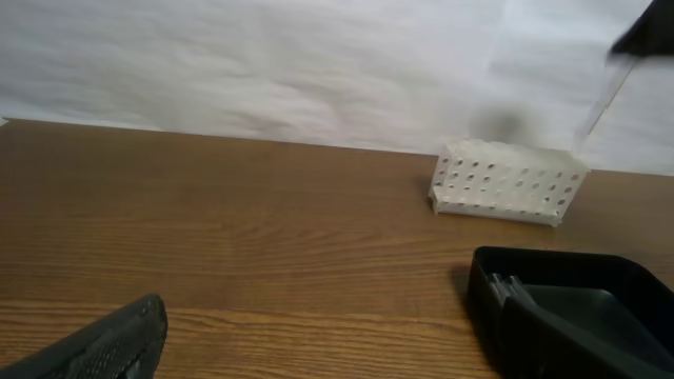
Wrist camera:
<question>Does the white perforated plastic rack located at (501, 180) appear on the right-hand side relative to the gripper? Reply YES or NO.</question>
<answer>YES</answer>
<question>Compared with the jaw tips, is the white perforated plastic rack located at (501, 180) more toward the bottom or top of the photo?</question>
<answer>top</answer>
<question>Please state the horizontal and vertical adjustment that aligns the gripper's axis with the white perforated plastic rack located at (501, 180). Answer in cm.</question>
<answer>22.5 right; 11.9 down</answer>
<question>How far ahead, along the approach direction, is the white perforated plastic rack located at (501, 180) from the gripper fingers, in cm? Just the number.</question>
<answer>35.9</answer>
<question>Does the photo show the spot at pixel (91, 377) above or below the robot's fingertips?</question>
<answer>below</answer>
